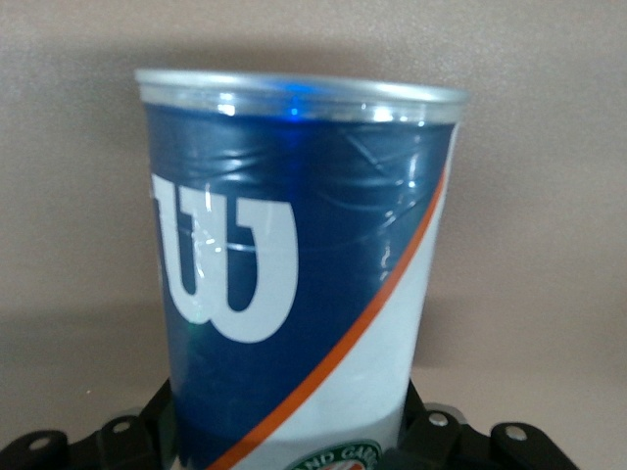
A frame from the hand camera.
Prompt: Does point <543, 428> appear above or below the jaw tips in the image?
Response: below

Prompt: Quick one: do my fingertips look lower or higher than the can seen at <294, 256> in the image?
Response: lower

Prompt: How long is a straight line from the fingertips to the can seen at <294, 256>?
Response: about 9.2 cm

